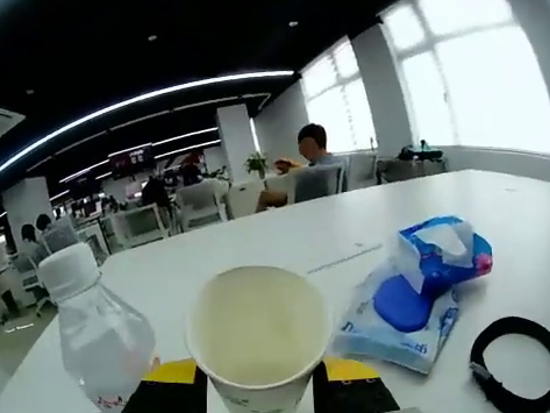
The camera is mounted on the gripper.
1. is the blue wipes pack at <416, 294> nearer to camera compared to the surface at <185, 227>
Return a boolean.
True
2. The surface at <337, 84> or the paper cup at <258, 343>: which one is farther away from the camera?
The surface at <337, 84>
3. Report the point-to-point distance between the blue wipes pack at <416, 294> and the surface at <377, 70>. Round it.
11 ft
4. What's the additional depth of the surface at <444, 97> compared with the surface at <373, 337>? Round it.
6 ft
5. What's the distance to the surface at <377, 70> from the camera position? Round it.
9 ft
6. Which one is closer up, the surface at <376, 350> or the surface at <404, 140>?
The surface at <376, 350>
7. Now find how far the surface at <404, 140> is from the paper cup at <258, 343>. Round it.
10 ft
